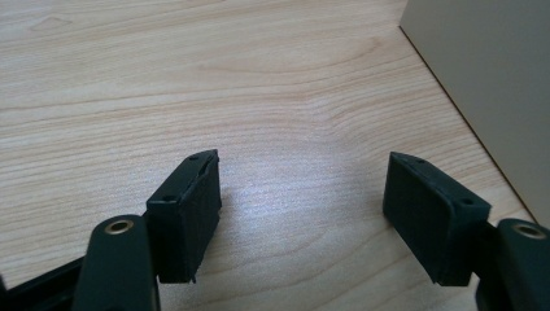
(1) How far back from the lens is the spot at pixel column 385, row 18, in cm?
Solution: 16.4 cm
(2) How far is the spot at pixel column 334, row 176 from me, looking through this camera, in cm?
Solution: 11.2 cm
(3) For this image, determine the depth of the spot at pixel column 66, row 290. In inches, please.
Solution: 2.4 in
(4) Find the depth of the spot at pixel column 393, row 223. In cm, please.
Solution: 9.6 cm
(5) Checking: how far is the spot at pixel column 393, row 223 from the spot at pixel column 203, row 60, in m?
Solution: 0.117 m
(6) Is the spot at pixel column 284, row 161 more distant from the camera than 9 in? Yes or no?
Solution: no
